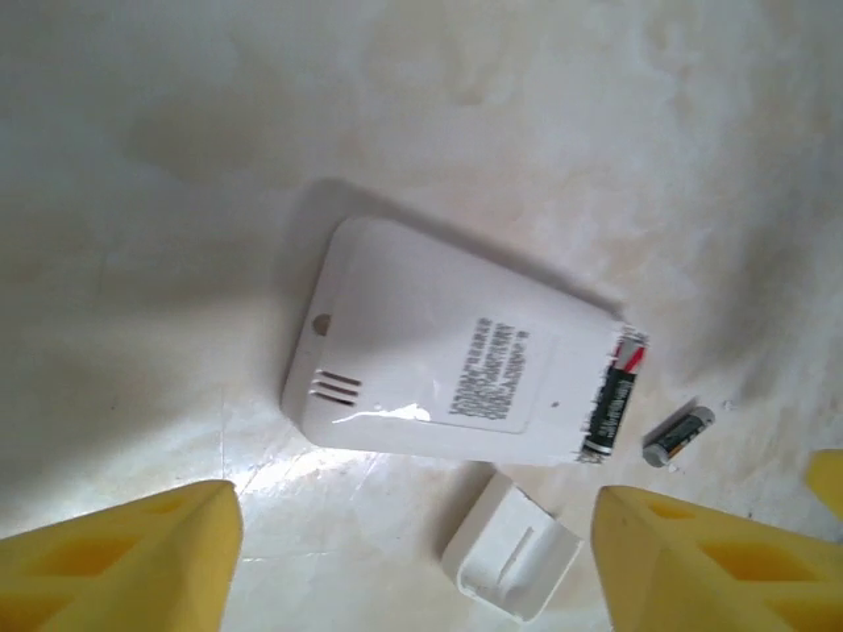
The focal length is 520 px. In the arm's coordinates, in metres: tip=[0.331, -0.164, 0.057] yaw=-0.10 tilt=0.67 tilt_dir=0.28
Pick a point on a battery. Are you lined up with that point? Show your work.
Battery: at (668, 444)
Spot straight below the gripper: (341, 450)
Error right in the image ≈ 0.159 m
Error up in the image ≈ -0.046 m
Image right, in the arm's axes = (cos(yaw), sin(yaw)) = (cos(-0.10), sin(-0.10)) = (0.995, -0.100)
Image up, in the arm's axes = (-sin(yaw), cos(yaw)) = (0.100, 0.995)
Move = error right × image right + error up × image up = 0.159 × (0.995, -0.100) + (-0.046) × (0.100, 0.995) = (0.154, -0.062) m
New position = tip + move = (0.331, -0.164) + (0.154, -0.062) = (0.485, -0.226) m
Length of the move = √(0.154² + (-0.062)²) = 0.166 m
Lined up (within 0.02 m)? 0.166 ≥ 0.02, so no
